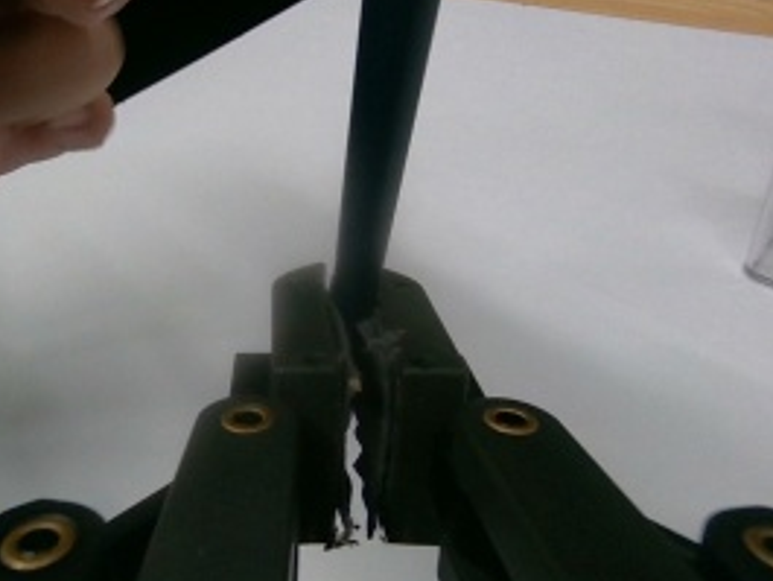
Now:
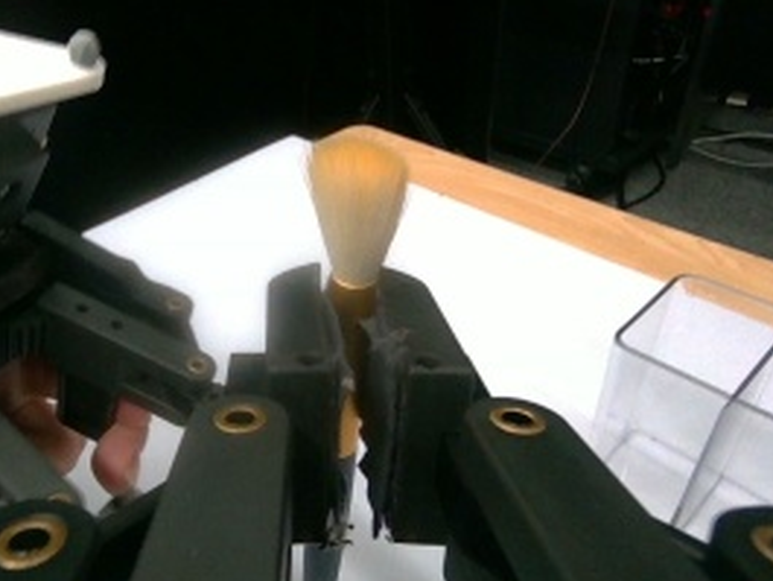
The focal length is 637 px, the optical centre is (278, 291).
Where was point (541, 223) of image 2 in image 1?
[650, 20]
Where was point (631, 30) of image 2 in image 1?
out of view
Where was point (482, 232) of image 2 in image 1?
[581, 31]
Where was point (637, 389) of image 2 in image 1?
out of view
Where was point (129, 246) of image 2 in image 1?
[175, 105]
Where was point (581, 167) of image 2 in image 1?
hidden
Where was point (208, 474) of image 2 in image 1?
on the gripper
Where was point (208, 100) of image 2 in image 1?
out of view
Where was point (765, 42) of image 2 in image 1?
out of view
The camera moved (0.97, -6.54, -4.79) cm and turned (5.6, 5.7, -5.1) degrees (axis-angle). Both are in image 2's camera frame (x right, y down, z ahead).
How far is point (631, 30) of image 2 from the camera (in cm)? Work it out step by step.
Match in image 1: out of view, so can't triangulate
Depth by eye ≈ 135.7 cm
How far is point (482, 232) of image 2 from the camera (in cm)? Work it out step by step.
Match in image 1: (581, 31)
Lens distortion: small
With the camera's turn undone = (581, 31) rotated by (-5.6, -5.7, 5.1) degrees = (516, 133)
Parallax in y = 133 − 232 = -99 px
Pixels from centre = 133 − 291 = -158 px
Depth = (focal length × move down − pixels from centre × move ahead) / parallax = (637 × (-6.54) − (-158) × (-4.79)) / (-99) = (-4165.98 − 756.82) / (-99) = -4922.8 / (-99) = 49.7 cm
